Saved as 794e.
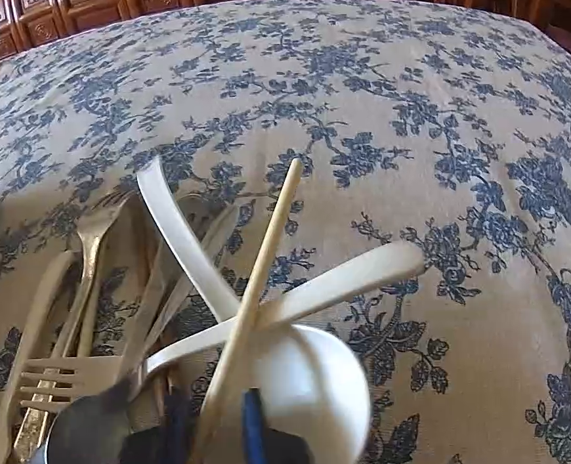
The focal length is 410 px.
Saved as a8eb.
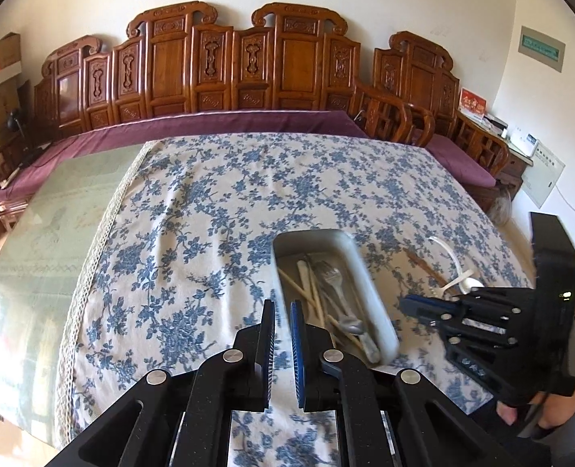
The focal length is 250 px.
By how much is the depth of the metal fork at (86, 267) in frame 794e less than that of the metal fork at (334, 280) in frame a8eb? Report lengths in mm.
173 mm
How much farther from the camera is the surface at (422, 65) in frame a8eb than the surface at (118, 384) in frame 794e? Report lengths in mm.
1015 mm
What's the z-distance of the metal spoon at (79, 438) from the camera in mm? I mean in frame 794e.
101 mm
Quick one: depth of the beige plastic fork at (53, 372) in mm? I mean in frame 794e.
135 mm
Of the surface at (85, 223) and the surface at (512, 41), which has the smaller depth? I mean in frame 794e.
the surface at (85, 223)
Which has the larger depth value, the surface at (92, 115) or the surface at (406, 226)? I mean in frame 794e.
the surface at (92, 115)
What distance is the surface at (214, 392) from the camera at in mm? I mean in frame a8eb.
58 mm
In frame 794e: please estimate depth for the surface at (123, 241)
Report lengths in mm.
188 mm
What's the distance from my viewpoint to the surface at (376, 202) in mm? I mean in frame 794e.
194 mm
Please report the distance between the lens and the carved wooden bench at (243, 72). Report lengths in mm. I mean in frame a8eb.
1099 mm
